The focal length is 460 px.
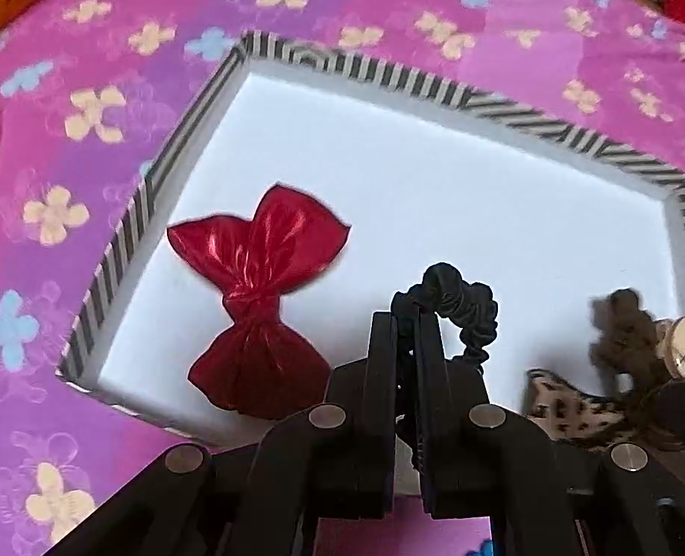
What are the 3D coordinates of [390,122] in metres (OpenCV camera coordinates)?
(0.029, -0.099, 0.280)

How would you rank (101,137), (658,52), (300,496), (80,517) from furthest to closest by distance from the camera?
(658,52) > (101,137) > (80,517) > (300,496)

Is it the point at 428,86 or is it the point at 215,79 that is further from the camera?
the point at 428,86

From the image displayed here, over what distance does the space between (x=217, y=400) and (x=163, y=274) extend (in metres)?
0.074

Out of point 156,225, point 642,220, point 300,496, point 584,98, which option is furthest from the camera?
point 584,98

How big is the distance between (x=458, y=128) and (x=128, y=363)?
0.240m

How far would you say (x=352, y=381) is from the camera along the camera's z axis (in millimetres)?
99

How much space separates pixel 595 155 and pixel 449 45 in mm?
144

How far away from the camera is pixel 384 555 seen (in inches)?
6.99

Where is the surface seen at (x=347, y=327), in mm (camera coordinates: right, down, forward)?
(2, 24, 221)

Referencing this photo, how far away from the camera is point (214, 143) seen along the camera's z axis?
25.7 centimetres

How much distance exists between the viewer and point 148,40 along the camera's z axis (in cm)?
29.6

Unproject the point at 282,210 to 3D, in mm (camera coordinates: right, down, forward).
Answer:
(-29, -31, 213)

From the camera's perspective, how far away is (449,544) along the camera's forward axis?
0.182 m

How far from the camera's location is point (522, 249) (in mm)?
253

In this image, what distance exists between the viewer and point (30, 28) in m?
0.290

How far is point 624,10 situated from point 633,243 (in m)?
0.403

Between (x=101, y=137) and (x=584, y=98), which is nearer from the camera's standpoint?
(x=101, y=137)

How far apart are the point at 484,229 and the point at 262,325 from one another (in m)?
0.139

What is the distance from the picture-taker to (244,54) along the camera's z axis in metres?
0.265

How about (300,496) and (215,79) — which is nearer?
(300,496)

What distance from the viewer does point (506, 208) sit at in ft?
0.866

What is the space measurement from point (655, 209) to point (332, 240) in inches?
9.86
